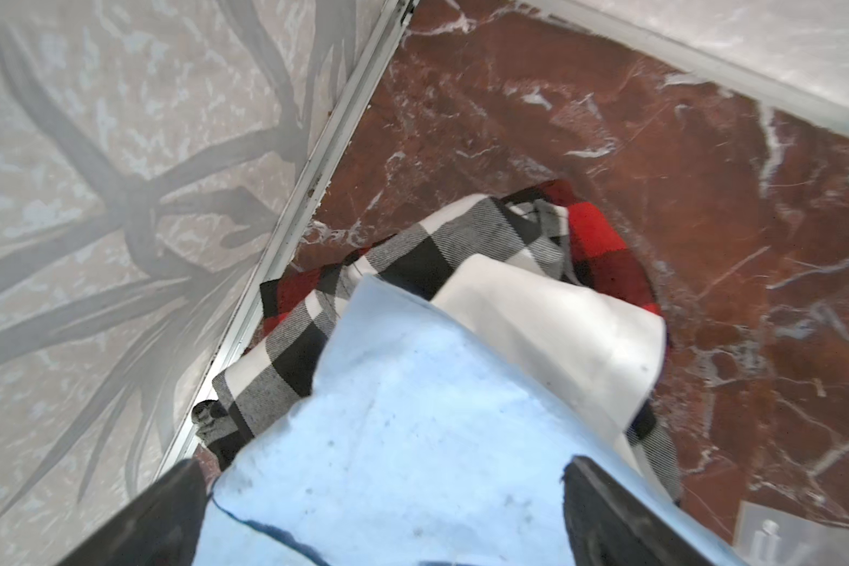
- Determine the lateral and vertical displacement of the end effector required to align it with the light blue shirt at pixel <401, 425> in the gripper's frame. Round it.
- right 0.01 meters; down 0.03 meters
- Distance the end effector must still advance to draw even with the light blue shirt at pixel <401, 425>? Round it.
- ~0.04 meters
